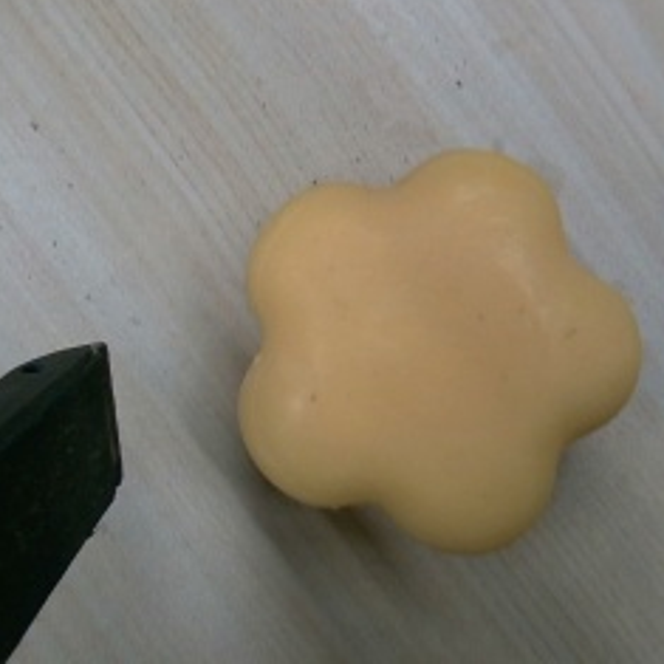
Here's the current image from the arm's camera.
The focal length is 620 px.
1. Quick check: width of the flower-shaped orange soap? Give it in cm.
6 centimeters
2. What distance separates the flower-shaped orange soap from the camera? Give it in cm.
9 centimeters
